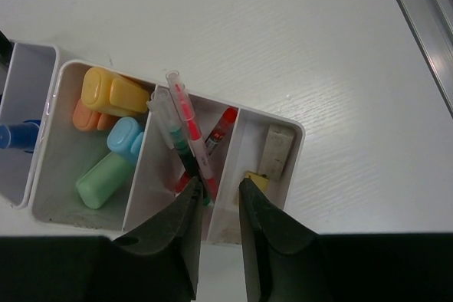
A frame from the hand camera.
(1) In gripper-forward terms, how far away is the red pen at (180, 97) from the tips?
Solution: About 5.3 cm along the axis.
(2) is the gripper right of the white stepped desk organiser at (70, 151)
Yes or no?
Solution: yes
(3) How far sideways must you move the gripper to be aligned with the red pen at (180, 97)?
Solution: It comes to 2.3 cm left.
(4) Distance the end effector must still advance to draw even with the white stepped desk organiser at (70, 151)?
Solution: Still 3.3 cm.
